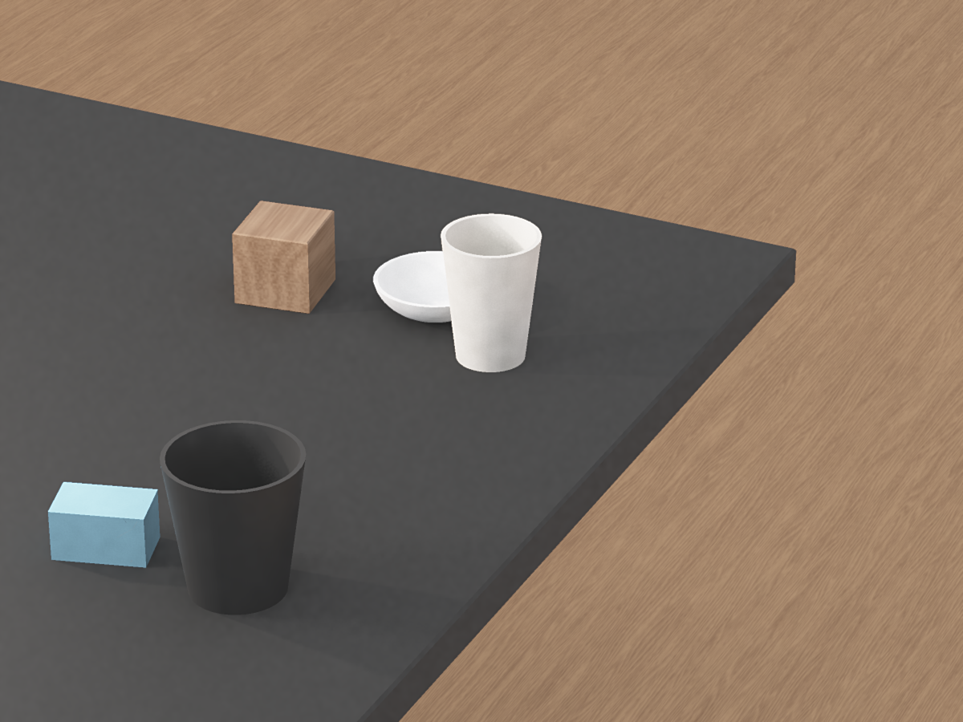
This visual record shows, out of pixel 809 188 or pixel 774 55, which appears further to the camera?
pixel 774 55

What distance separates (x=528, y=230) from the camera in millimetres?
2114

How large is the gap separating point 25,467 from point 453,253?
31.3 centimetres

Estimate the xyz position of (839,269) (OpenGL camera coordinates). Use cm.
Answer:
(44.6, 11.4, -394.1)

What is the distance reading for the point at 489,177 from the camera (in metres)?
4.175

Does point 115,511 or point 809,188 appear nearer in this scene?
point 115,511

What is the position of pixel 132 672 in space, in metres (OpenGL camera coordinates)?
(-0.199, -0.178, -1.803)

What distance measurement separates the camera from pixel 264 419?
6.765 ft

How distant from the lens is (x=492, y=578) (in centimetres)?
189.4

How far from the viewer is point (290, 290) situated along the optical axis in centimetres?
218.8

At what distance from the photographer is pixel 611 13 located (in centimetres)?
468.3

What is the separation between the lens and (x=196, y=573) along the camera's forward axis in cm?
184.8

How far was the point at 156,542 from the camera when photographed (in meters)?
1.923

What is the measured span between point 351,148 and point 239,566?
2.456m

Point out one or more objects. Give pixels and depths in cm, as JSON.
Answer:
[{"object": "cube", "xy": [284, 257], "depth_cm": 217.7}, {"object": "block", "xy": [104, 525], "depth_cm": 189.2}]

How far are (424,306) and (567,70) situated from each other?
2377mm

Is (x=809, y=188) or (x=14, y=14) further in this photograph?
(x=14, y=14)

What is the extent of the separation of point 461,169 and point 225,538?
2405 mm
